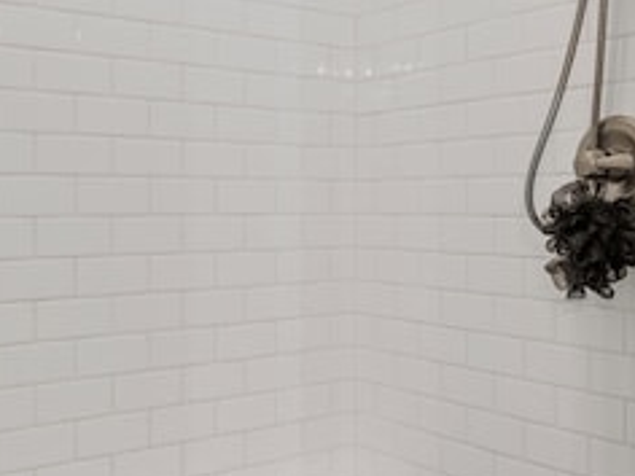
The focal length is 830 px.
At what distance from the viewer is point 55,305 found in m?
1.68

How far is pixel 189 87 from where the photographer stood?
183cm

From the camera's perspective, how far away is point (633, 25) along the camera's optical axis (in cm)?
143

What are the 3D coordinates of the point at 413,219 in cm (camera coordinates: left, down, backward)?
(-22, -4, -189)

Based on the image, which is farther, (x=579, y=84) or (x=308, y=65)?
(x=308, y=65)

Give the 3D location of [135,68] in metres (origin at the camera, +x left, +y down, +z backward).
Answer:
(0.38, -0.36, -1.77)

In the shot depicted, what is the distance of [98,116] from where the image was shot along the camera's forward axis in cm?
172

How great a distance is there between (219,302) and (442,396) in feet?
1.77

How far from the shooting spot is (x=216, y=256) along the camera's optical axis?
1875 millimetres

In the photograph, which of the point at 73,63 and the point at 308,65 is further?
the point at 308,65

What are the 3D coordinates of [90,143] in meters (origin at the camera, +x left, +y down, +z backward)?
(0.46, -0.19, -1.71)

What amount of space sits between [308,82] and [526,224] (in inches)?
26.1

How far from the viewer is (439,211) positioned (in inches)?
71.7

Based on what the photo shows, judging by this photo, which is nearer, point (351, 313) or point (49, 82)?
point (49, 82)

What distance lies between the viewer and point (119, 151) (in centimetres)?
175

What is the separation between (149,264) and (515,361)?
790 mm

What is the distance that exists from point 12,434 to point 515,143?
3.72 ft

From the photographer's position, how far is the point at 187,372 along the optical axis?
184cm

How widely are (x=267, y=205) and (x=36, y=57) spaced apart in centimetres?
59

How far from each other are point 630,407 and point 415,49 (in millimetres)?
914

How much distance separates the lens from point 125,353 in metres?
1.76
